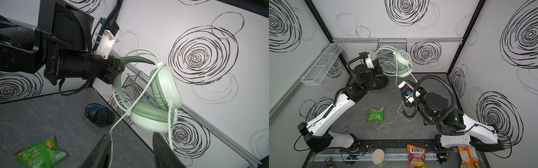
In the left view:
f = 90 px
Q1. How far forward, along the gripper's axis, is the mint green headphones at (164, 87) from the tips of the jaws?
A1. 11.1 cm.

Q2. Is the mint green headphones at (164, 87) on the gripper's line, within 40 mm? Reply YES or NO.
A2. NO.

